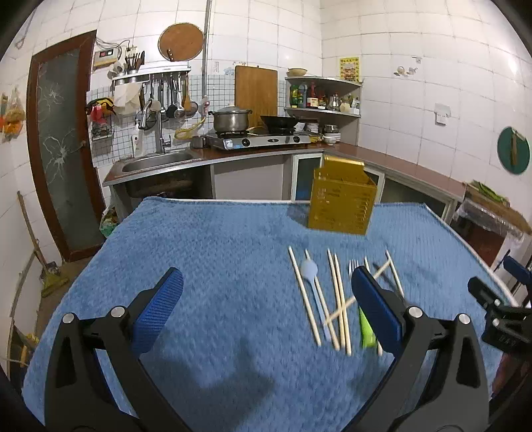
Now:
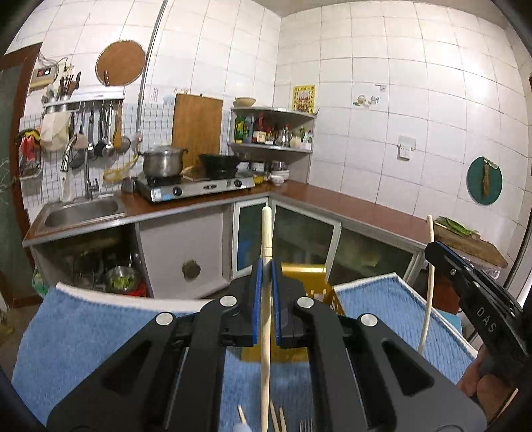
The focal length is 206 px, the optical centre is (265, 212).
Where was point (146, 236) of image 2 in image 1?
[218, 179]
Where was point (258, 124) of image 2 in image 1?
[311, 91]
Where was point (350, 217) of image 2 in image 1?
[393, 168]
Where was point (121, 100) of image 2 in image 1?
[188, 71]
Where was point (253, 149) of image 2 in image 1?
[307, 113]
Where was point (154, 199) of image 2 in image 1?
[226, 148]
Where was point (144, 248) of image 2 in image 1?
[216, 189]
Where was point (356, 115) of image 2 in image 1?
[397, 84]
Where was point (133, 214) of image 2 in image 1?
[208, 159]
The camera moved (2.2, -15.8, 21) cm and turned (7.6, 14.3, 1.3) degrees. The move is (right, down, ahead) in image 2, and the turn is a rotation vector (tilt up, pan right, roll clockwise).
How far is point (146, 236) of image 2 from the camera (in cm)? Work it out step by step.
In image 1: (218, 179)
Lens distortion: too large to triangulate
Depth by eye ≈ 91.2 cm
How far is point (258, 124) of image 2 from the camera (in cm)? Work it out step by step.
In image 1: (311, 91)
Lens distortion: too large to triangulate
Depth by eye ≈ 163.7 cm
